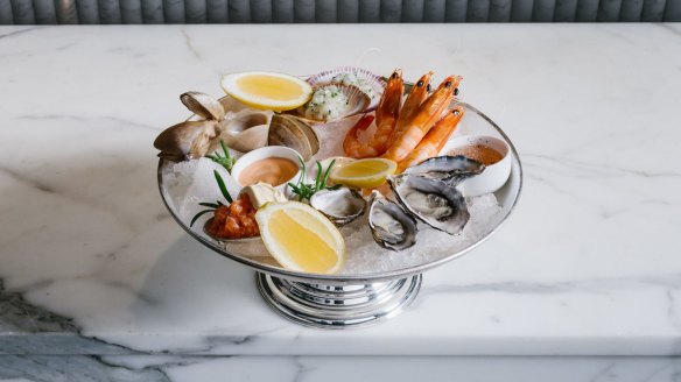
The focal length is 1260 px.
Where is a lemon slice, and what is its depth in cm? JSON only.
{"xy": [267, 90], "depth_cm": 112.5}
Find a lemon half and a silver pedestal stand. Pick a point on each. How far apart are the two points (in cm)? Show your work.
Lemon half: at (301, 238), depth ≈ 94.4 cm
Silver pedestal stand: at (337, 301), depth ≈ 101.7 cm
Gap in the image plane ≈ 6.0 cm
Depth gap = 101.7 − 94.4 = 7.3 cm
Distance = √(gap in the image plane² + depth gap²) = √(6.0² + 7.3²) = 9.4 cm
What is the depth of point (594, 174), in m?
1.22
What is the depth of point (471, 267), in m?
1.07
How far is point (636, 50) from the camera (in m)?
1.49
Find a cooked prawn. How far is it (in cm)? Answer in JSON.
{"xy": [381, 122], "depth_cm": 112.7}
